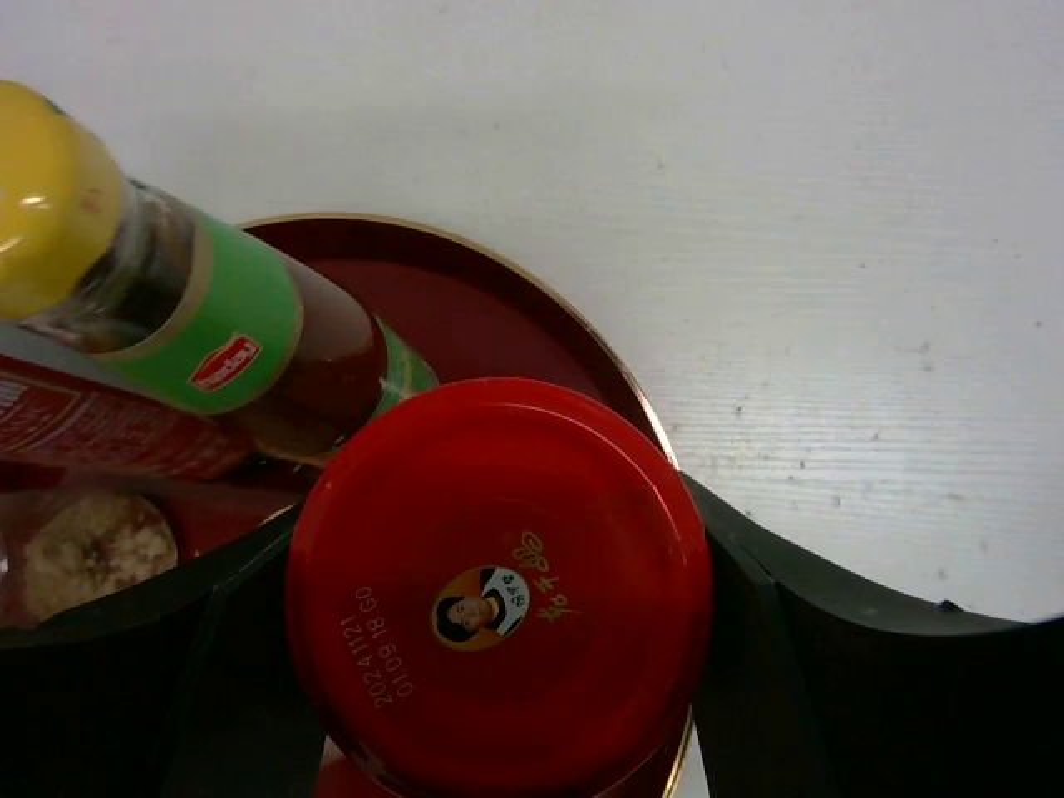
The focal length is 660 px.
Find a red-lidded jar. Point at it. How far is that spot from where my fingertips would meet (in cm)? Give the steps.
Where the fingertips would meet: pixel (512, 489), depth ~ 14.9 cm
Red-lidded jar: pixel (501, 557), depth ~ 9.5 cm
Ahead = object depth - fingertip depth = 9.5 - 14.9 = -5.4 cm
Right of the fingertips ~ 0.0 cm
Down from the fingertips ~ 0.3 cm
Distance = sqrt(ahead**2 + right**2 + down**2) = sqrt((-5.4)**2 + 0.0**2 + 0.3**2) = 5.4 cm
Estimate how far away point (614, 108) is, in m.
0.293
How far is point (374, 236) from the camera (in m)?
0.271
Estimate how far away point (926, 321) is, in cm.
26.2
